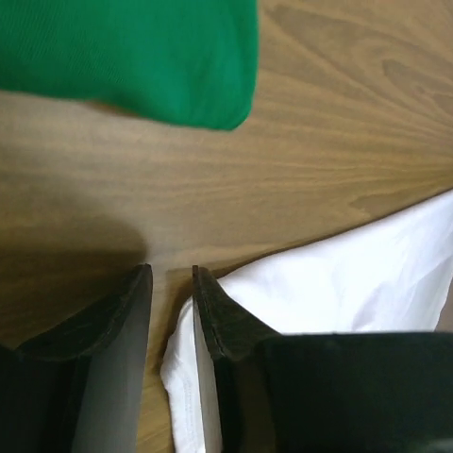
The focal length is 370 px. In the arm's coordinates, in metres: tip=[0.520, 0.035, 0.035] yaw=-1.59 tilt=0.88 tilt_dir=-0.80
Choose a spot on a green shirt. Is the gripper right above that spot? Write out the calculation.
Green shirt: pixel (89, 47)
Going straight down, the gripper lands at: (151, 262)
Offset right in the image ≈ -0.038 m
Offset up in the image ≈ 0.076 m
Image right, in the arm's axes = (cos(yaw), sin(yaw)) = (cos(-1.59), sin(-1.59)) = (-0.019, -1.000)
Image up, in the arm's axes = (-sin(yaw), cos(yaw)) = (1.000, -0.019)
Move = offset right · image right + offset up · image up = -0.038 · (-0.019, -1.000) + 0.076 · (1.000, -0.019) = (0.077, 0.037) m
Goal = tip + move = (0.520, 0.035) + (0.077, 0.037) = (0.597, 0.072) m
Length of the move = √(0.077² + 0.037²) = 0.085 m
Lined up (within 0.02 m)? 0.085 ≥ 0.02, so no
